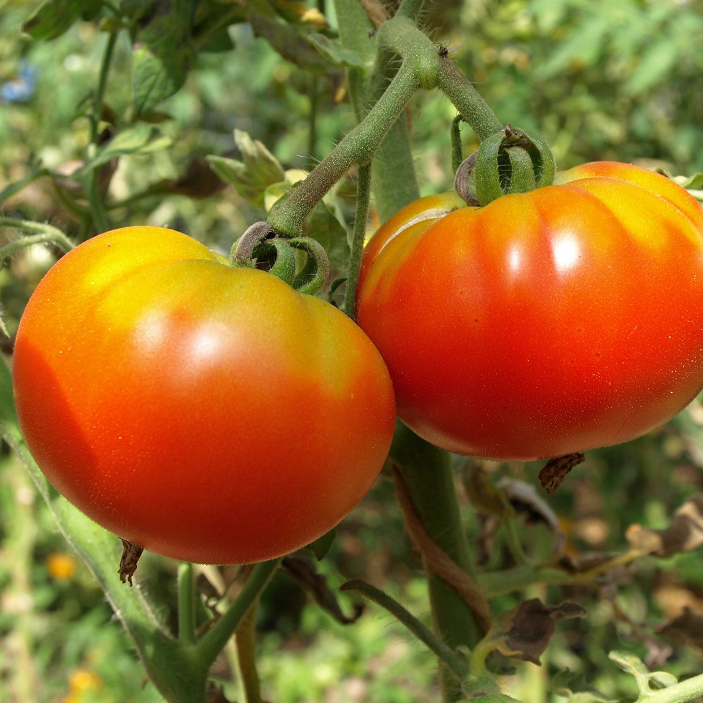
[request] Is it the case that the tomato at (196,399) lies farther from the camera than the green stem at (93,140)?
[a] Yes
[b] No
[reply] b
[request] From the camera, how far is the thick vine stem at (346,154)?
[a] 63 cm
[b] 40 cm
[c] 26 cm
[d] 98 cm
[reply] c
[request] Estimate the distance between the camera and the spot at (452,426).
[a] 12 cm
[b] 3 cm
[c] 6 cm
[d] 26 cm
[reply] d
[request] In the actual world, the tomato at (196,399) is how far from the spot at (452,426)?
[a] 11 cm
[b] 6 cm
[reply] b
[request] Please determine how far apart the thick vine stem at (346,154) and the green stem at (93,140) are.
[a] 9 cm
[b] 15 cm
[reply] b
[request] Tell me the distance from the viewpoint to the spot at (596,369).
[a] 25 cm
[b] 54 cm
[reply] a
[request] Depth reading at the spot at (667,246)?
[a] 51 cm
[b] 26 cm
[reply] b
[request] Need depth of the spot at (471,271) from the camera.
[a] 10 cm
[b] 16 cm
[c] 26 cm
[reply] c
